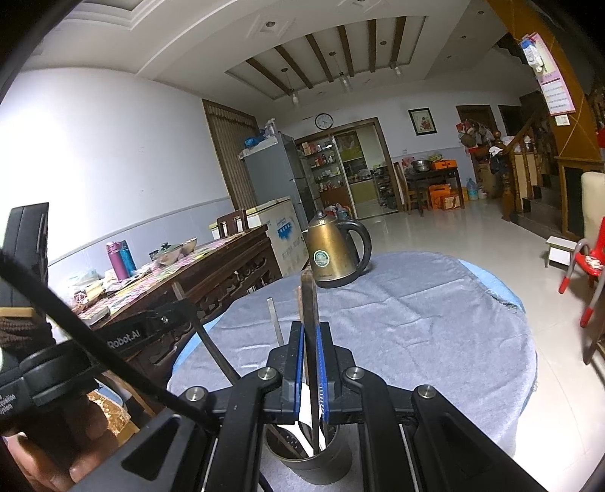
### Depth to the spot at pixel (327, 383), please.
7.6cm

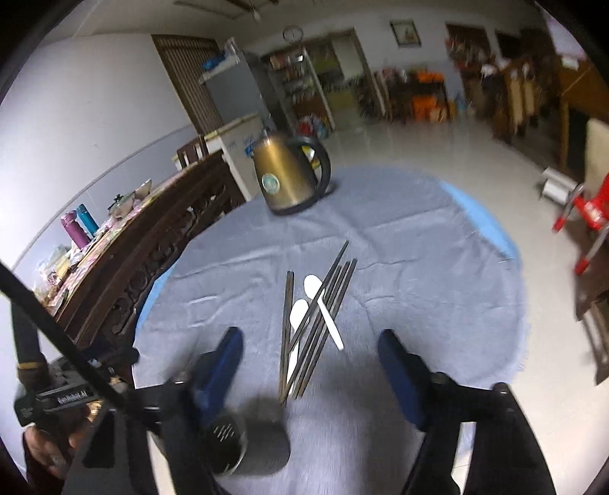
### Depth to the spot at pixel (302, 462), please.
19.3cm

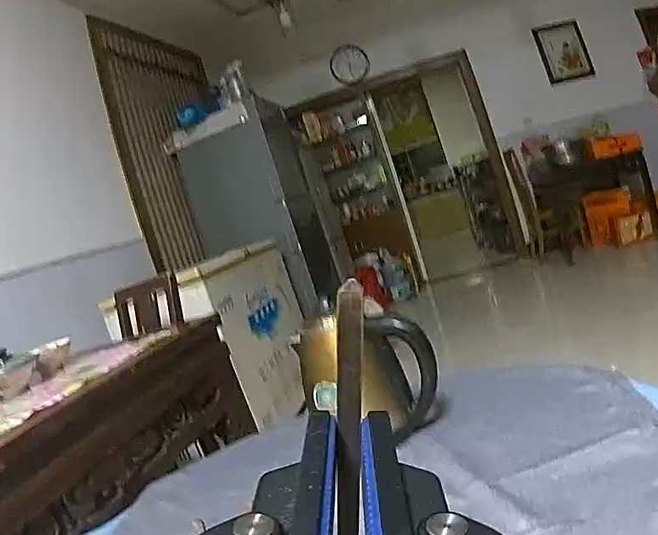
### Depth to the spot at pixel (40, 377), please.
101.1cm

